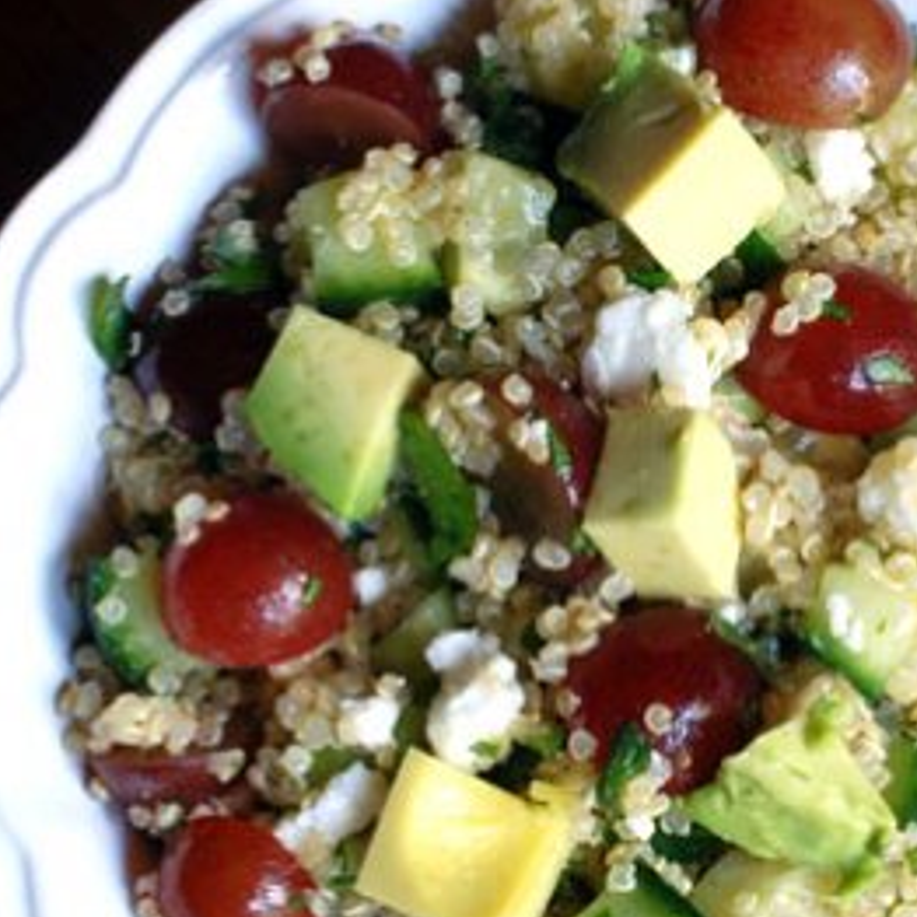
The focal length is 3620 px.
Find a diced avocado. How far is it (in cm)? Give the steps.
Pixel: (673, 169)
Opposite edges: (596, 99), (743, 236)
Apparent size = √((743 − 596)² + (236 − 99)²) = 201 px
Real size ≈ 2.1 cm
Depth = focal length × real size / apparent size = 3620 × 2.1 / 201 = 37.8 cm
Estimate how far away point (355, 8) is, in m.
0.396
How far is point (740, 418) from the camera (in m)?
0.384
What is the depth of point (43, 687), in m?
0.396
